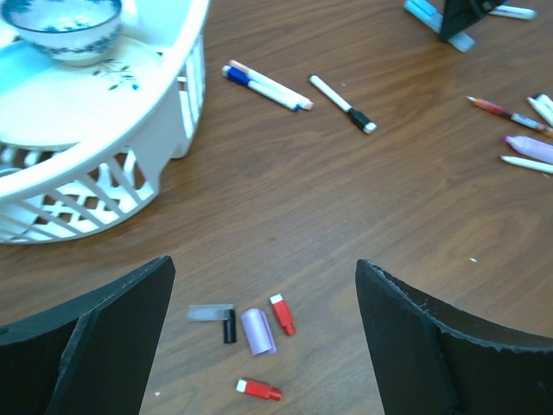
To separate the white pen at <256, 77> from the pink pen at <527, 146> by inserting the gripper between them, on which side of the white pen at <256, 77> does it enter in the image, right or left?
Right

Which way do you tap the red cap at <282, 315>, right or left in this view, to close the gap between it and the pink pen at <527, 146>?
Right

